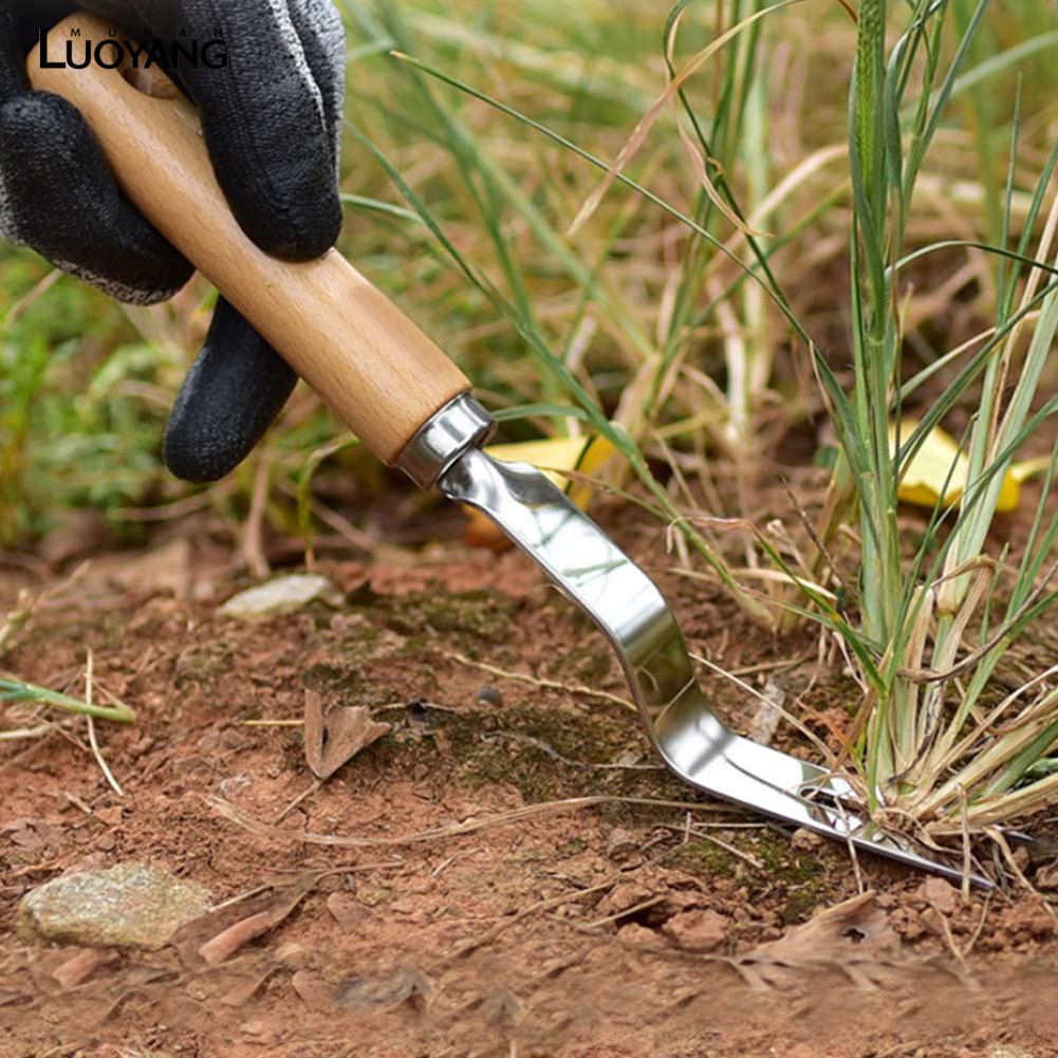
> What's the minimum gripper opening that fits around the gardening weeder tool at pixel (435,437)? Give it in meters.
About 0.024 m.
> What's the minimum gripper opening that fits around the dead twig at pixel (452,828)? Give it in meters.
About 0.002 m.
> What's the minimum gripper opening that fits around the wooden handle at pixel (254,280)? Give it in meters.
About 0.029 m.
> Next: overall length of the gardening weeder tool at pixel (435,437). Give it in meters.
About 0.309 m.
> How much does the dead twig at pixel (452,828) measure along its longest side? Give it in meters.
About 0.123 m.
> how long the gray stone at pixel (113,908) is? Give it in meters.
About 0.044 m.
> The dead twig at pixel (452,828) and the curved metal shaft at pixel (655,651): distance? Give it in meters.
About 0.065 m.
